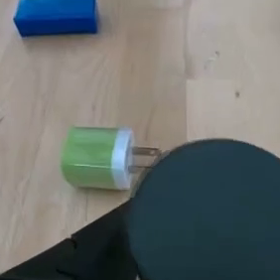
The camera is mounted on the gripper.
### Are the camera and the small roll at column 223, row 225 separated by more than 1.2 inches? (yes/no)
yes

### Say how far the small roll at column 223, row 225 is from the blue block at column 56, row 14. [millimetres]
246 millimetres

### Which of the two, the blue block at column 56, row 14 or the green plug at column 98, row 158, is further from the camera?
the blue block

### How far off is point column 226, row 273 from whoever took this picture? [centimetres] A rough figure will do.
6 centimetres

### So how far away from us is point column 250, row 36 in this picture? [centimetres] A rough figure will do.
27 centimetres

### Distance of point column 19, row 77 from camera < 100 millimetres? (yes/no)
no

